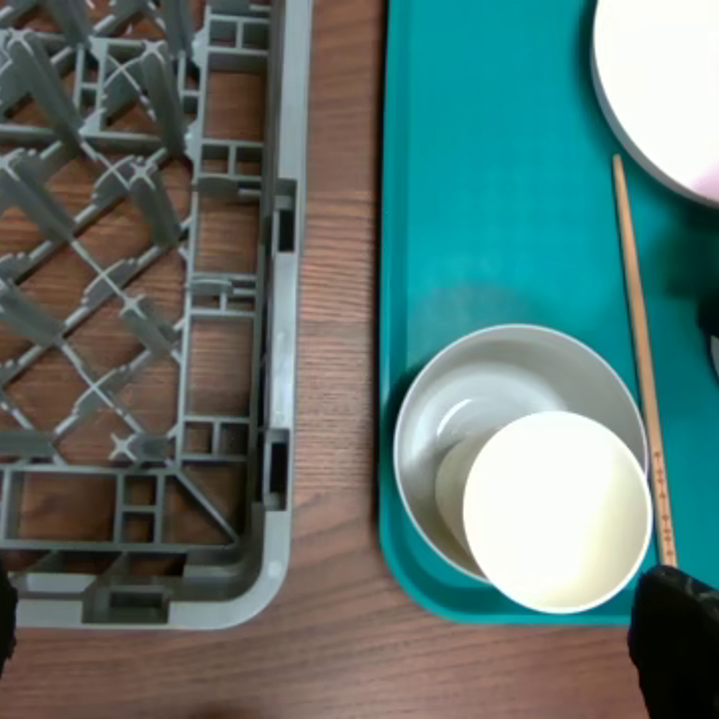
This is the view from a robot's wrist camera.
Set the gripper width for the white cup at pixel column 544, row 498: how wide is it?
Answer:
0.076m
